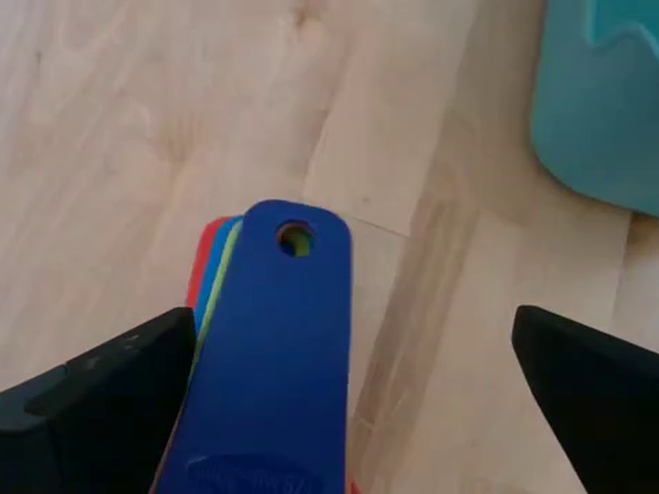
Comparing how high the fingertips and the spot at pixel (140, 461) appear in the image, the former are higher.
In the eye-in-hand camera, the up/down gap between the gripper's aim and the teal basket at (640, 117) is 4.8 cm up.
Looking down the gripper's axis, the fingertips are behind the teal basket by 4.1 cm.
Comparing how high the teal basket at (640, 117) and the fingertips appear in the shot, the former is higher.
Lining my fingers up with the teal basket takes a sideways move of 8.7 cm to the right.
